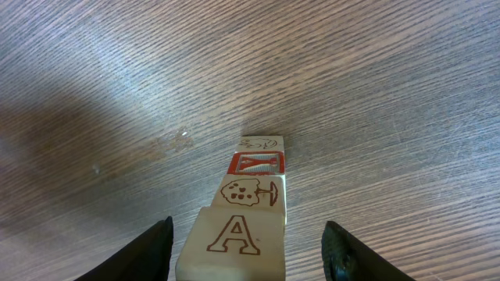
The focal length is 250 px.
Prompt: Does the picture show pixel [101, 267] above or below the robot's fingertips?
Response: below

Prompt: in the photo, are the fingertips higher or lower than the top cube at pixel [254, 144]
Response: lower

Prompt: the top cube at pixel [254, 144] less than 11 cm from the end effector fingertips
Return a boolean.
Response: true

